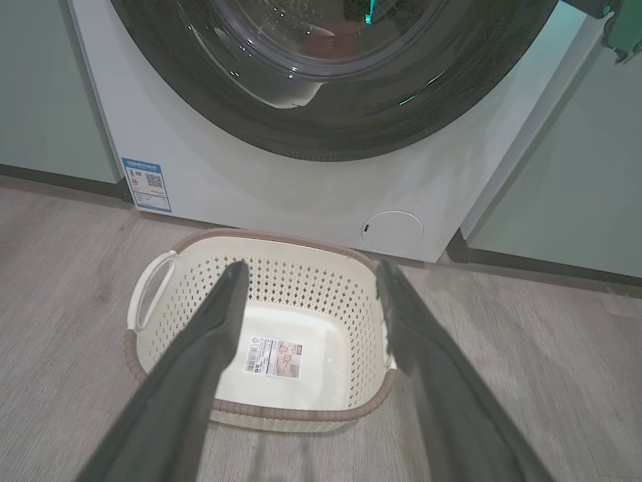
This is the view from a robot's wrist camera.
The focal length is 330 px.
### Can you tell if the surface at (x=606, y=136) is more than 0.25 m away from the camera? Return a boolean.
True

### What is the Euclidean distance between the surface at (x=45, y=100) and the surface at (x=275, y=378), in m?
About 0.566 m

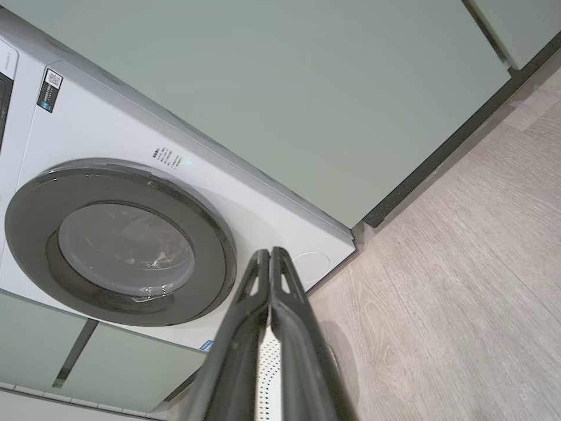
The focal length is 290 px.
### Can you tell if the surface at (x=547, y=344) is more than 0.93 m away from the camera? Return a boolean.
False

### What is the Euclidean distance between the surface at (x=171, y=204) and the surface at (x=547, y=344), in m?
About 0.641 m

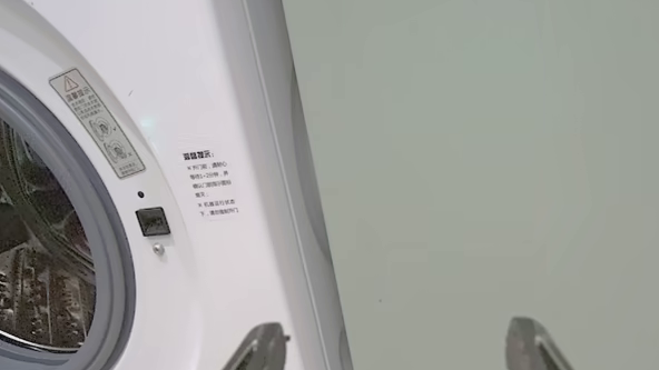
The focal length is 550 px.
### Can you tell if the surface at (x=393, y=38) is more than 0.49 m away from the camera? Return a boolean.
False

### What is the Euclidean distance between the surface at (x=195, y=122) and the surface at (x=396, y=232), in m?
About 0.161 m

